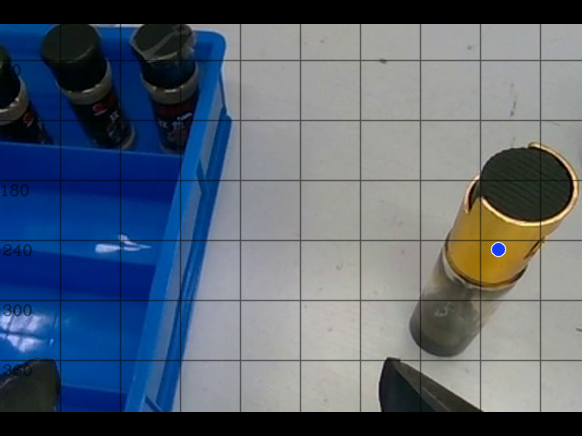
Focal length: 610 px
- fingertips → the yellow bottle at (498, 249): 17.8 cm
